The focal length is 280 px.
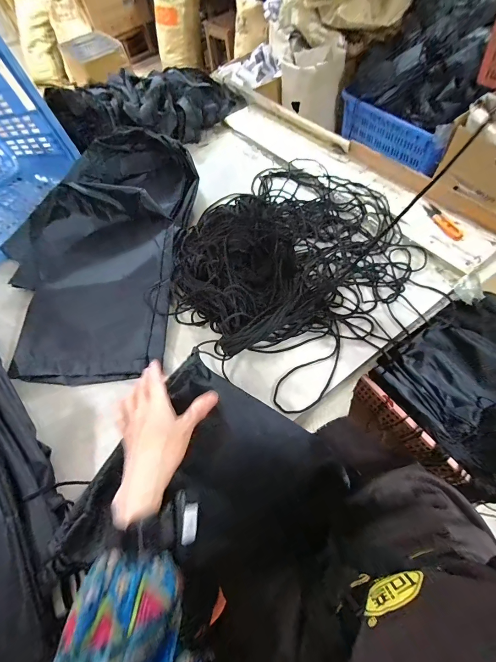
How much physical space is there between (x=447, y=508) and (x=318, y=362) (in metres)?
0.320

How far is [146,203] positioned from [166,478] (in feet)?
1.685

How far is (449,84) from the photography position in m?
1.204

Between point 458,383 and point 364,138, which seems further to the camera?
point 364,138

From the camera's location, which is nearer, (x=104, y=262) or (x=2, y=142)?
(x=104, y=262)

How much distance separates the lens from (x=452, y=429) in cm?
79.5

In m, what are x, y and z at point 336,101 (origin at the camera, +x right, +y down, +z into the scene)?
(0.468, -1.207, 1.493)

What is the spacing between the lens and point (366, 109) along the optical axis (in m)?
1.361

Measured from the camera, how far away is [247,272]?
476 millimetres

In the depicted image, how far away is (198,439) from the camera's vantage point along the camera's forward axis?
1.233 ft

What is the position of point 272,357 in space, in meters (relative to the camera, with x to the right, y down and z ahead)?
(0.039, 0.043, 0.456)

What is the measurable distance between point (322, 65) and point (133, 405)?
1.789 metres

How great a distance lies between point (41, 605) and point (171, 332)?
14.56 inches

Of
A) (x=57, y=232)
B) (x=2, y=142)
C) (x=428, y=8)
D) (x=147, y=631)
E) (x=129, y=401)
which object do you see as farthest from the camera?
(x=428, y=8)

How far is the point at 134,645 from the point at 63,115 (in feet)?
3.183

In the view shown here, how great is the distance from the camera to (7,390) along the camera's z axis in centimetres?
45.3

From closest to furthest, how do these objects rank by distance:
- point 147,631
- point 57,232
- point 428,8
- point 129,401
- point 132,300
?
1. point 147,631
2. point 129,401
3. point 132,300
4. point 57,232
5. point 428,8

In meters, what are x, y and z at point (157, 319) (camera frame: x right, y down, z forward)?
(-0.159, -0.020, 0.498)

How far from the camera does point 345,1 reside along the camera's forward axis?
1222mm

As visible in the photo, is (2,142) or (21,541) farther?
(2,142)

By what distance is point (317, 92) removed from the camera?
144.3 centimetres

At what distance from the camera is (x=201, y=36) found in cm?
200.2

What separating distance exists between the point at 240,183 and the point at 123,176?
0.964ft
